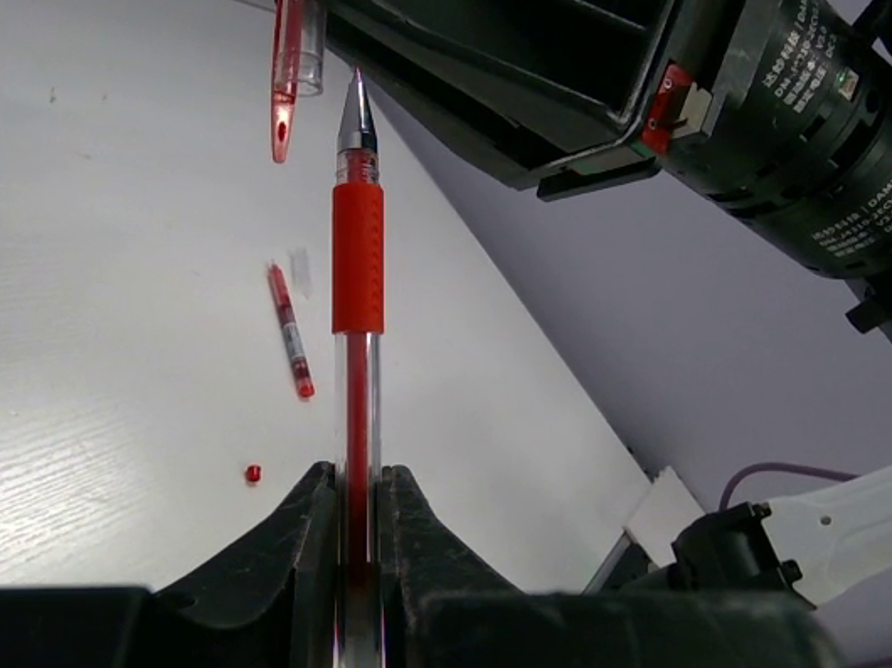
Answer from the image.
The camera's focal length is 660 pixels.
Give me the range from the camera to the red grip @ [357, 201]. 5.0in.
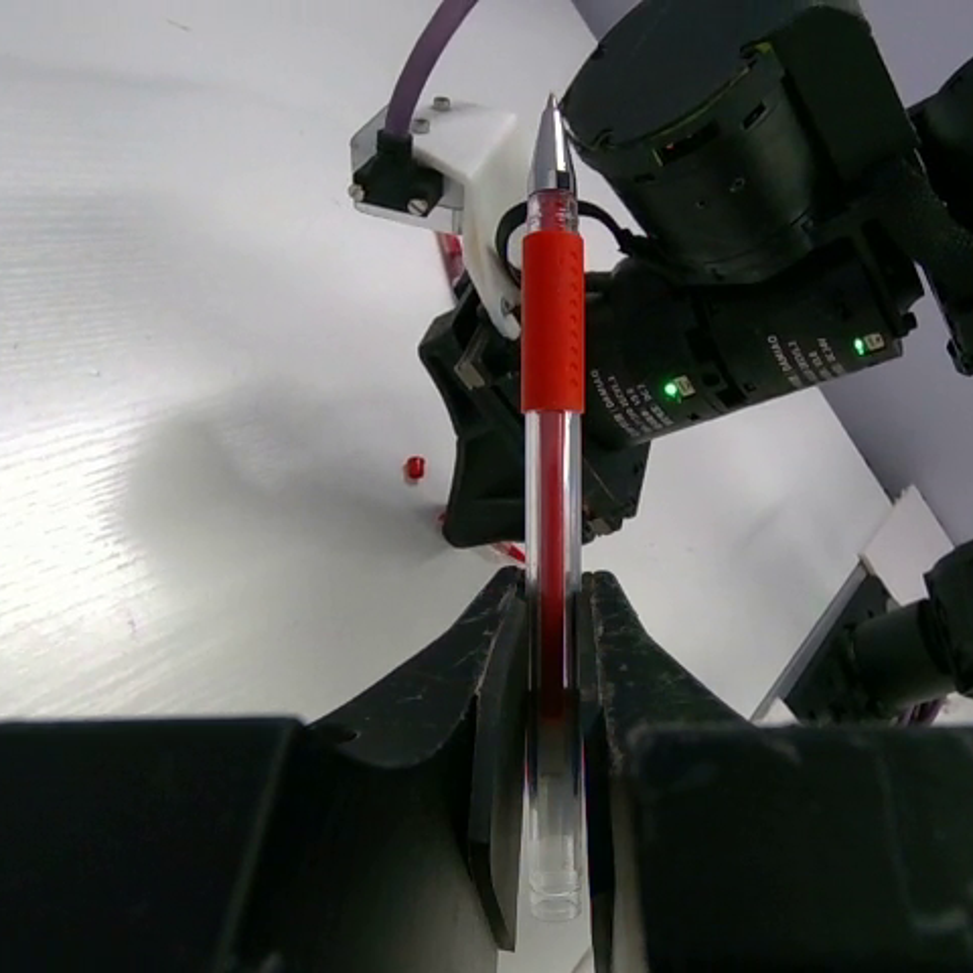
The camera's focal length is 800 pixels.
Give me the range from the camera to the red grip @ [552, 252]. 5.0in.
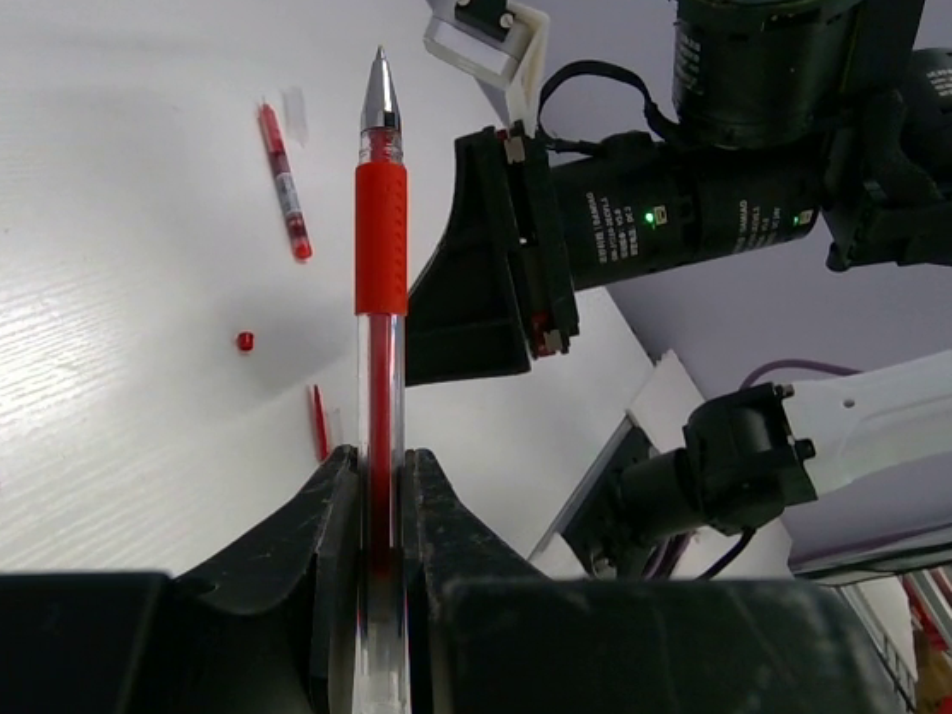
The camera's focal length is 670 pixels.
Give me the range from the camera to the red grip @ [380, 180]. 5.0in.
